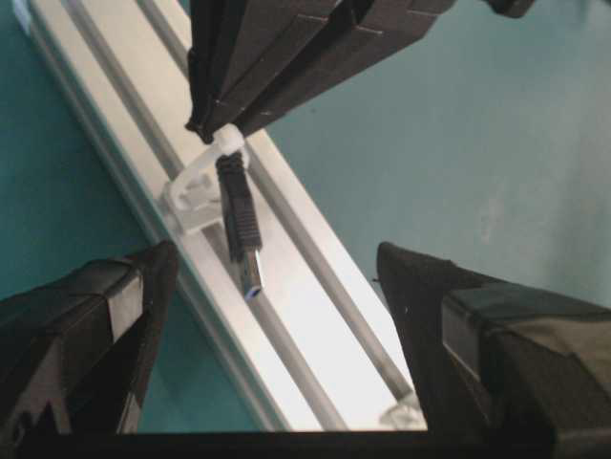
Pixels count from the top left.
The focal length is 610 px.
The long silver aluminium rail at pixel column 315, row 335 is less than 8.7 centimeters from camera, true? (Y/N)
N
For this image, determine the depth of the spot at column 61, row 207. (in cm) Number only.
23.8
At what distance from the camera does the spot at column 317, row 160 appear in cm? Number only.
28.1
Judging by depth only, is the spot at column 286, row 327 nearer to the viewer than the spot at column 564, row 60? (Y/N)
Y
Looking at this photo, what's the depth of the spot at column 100, row 107 in cm? Number only.
23.2
So how far is the spot at column 317, row 160 from the long silver aluminium rail at pixel column 315, row 335 in cm? Number only.
9.5
